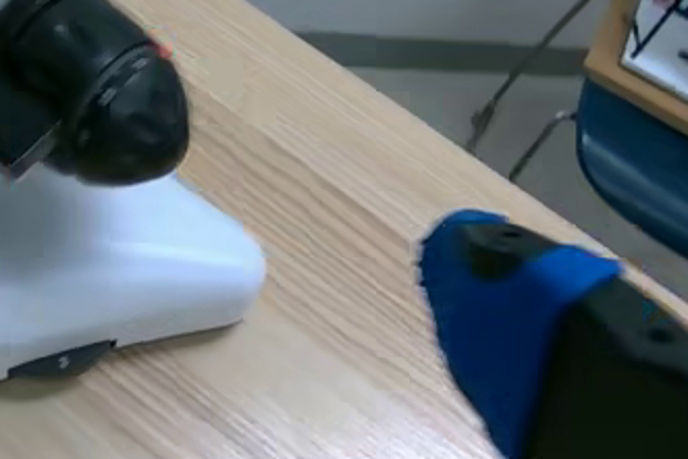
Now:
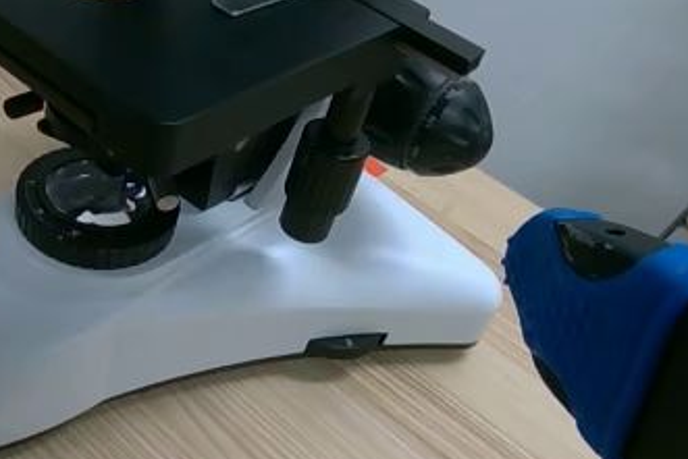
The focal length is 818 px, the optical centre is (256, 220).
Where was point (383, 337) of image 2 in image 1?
[111, 343]
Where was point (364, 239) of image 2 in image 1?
[71, 237]
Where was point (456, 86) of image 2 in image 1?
[126, 73]
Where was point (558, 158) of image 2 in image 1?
out of view
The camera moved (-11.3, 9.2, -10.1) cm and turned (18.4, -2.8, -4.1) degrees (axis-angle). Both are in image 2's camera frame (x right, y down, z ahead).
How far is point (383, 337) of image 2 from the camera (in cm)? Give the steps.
Same point in image 1: (111, 343)
Lens distortion: small
Corrected for the turn = (111, 343) rotated by (-18.4, 2.8, 4.1) degrees = (120, 622)
Shift in y = 622 − 337 = 285 px
Pixels from centre = 622 − 220 = 402 px
Depth = (focal length × move down − pixels from centre × move ahead) ÷ shift = (818 × 9.2 − 402 × (-10.1)) ÷ 285 = (7525.6 − (-4060.2)) ÷ 285 = 11585.8 ÷ 285 = 40.7 cm
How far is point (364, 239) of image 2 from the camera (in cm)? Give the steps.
Same point in image 1: (71, 237)
Lens distortion: small
Corrected for the turn = (71, 237) rotated by (-18.4, 2.8, 4.1) degrees = (93, 496)
Shift in x = 93 − 364 = -271 px
Pixels from centre = 93 − 256 = -163 px
Depth = (focal length × move right − pixels from centre × move ahead) ÷ shift = (818 × (-11.3) − (-163) × (-10.1)) ÷ (-271) = (-9243.4 − 1646.3) ÷ (-271) = -10889.7 ÷ (-271) = 40.2 cm
